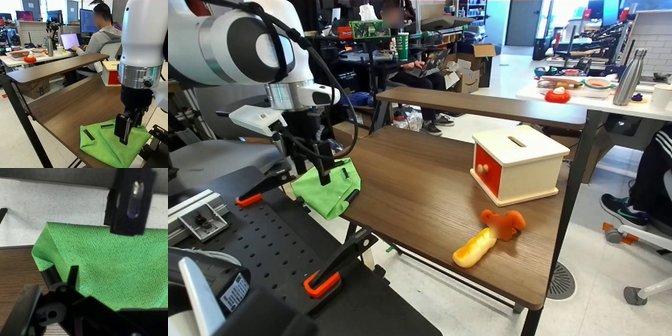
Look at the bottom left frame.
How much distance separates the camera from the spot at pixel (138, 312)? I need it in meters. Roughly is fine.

About 0.09 m.

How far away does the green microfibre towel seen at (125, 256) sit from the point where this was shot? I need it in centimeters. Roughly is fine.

The green microfibre towel seen at (125, 256) sits about 19 cm away.

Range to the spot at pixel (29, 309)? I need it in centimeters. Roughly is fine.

About 10 cm.

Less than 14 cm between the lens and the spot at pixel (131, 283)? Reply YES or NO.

NO

